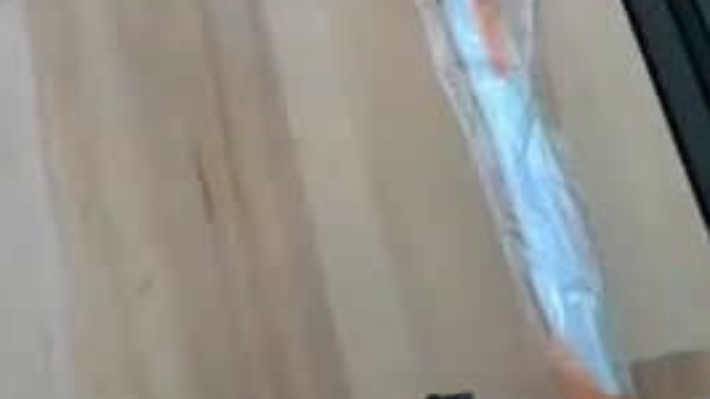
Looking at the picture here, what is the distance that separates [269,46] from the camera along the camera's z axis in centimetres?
14.3

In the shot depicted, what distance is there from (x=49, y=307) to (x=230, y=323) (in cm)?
2.4

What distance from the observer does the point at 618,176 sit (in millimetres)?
142

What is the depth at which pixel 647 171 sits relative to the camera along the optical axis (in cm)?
14.3

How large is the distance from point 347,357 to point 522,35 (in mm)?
65

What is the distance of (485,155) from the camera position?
0.14 meters

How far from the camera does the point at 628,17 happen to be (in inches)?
6.26

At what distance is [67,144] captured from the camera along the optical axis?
0.13m

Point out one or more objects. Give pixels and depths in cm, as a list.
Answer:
- wrapped orange toothbrush (495, 89): 14.5 cm

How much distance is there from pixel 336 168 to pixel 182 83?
2.7 centimetres

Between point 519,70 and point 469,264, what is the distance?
3.7 centimetres

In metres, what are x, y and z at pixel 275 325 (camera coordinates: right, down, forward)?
(-0.011, 0.018, 0.124)

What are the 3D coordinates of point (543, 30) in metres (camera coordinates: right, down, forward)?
(0.034, -0.030, 0.152)

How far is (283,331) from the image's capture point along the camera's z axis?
124mm

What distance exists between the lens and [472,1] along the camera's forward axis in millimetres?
152
